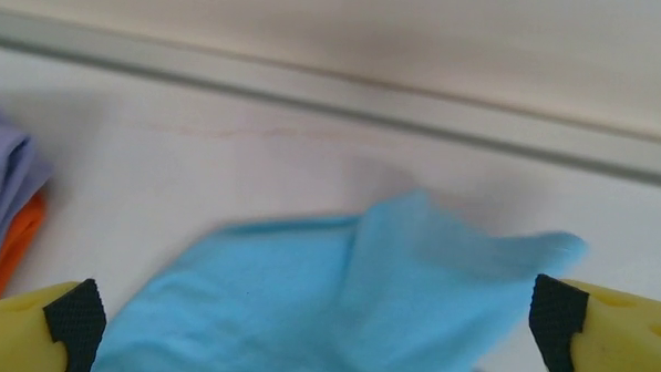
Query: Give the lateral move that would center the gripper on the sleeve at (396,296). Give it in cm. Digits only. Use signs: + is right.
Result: +4.1
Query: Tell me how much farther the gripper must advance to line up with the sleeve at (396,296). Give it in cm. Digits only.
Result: 9.0
